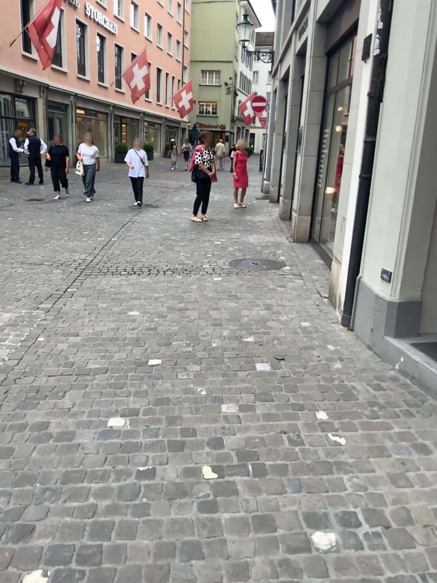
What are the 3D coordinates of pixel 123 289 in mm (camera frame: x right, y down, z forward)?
(-943, 41, 4816)

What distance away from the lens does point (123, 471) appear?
6.93 feet

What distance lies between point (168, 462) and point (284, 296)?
2.75 m

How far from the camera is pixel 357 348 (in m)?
3.47

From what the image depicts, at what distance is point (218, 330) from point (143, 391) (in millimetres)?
1126

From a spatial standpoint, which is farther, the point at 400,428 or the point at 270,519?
the point at 400,428

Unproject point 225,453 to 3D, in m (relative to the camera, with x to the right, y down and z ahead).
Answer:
(0.04, 0.78, 2.24)

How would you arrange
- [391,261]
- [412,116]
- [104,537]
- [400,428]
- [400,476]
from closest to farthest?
[104,537] → [400,476] → [400,428] → [412,116] → [391,261]

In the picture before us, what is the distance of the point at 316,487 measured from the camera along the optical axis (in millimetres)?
2021

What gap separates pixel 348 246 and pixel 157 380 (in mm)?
1908

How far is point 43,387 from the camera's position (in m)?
2.85

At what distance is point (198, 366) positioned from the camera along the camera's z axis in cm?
318

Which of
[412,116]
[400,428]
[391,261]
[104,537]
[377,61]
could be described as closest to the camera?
[104,537]

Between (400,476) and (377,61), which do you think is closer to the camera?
(400,476)

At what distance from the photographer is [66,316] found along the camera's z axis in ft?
13.2

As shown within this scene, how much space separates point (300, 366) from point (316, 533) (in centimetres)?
145

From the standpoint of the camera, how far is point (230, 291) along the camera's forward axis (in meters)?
4.81

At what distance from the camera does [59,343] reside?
3475mm

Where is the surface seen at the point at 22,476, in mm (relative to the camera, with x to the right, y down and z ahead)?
(-839, 821, 2082)

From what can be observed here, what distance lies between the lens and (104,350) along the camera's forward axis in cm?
338

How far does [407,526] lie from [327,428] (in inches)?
26.5

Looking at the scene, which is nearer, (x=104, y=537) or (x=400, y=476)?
(x=104, y=537)

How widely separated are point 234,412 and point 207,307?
71.8 inches
